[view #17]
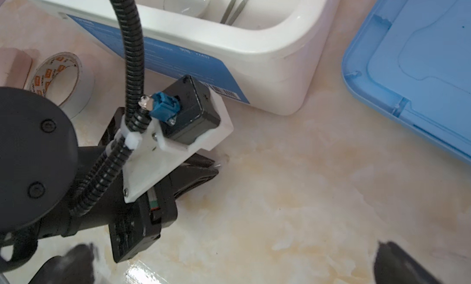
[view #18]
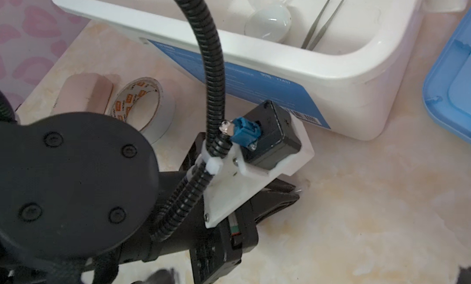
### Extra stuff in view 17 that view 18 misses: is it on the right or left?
right

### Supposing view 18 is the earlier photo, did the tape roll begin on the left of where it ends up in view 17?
no

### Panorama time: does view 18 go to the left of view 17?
yes

